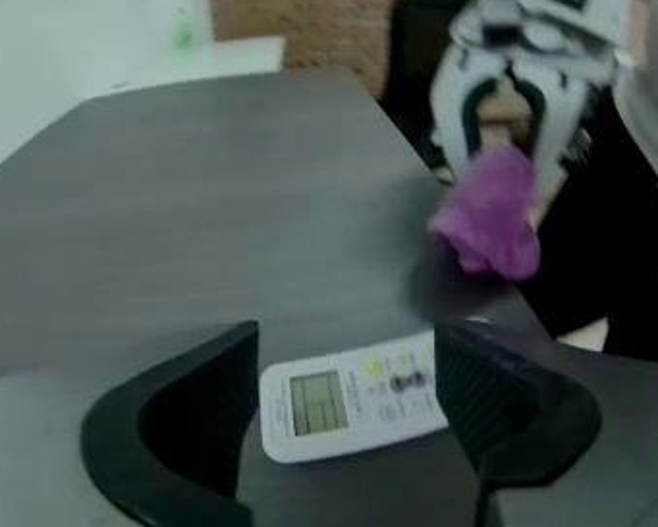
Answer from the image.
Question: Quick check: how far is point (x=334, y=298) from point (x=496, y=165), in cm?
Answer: Somewhere around 14 centimeters.

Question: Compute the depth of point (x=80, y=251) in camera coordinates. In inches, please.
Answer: Point (x=80, y=251) sits about 10 inches away.

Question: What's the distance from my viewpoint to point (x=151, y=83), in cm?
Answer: Around 66 centimeters.

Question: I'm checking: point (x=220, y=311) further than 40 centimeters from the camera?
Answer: No

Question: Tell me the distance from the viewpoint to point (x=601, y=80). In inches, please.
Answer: 4 inches from the camera.

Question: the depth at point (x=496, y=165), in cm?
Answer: 14 centimeters.

